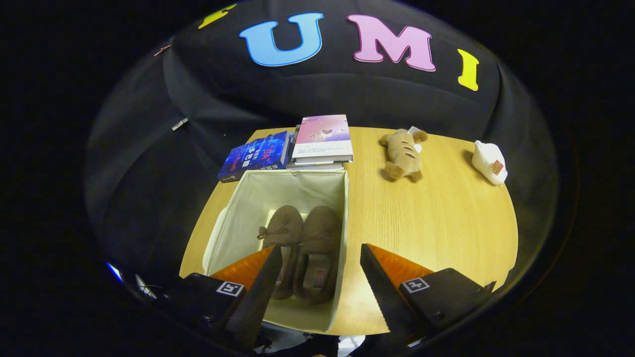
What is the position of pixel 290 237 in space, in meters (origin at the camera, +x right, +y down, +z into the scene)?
(-0.053, 0.104, 0.266)

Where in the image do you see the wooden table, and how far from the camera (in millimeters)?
[437,218], 335 millimeters

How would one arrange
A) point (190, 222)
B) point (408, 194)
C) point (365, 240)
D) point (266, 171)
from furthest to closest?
point (190, 222) → point (408, 194) → point (365, 240) → point (266, 171)

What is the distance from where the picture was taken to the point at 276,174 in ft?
0.95

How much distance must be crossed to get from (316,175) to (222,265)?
9.43 inches

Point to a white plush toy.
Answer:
(490, 161)

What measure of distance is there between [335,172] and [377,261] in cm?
17.9

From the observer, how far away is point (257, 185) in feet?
1.03

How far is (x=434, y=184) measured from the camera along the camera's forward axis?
40.9cm

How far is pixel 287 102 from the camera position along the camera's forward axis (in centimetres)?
63.0

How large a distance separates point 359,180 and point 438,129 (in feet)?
1.98

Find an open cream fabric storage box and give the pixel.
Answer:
(237,218)

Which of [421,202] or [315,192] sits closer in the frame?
[315,192]

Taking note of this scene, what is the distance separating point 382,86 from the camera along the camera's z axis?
51.1 cm

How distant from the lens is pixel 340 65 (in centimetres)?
45.4

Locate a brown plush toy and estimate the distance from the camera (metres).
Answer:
(403,154), 0.417 metres

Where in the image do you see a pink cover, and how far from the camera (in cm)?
[322, 139], 44.4 cm

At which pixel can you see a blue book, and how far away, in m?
(255, 154), 0.523 m

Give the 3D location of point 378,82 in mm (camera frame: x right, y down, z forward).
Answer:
(228, -470, 497)

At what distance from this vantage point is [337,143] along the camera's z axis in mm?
425

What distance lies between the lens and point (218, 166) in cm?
89.7

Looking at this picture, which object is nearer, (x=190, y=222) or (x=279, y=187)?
(x=279, y=187)

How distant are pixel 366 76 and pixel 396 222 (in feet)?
2.00
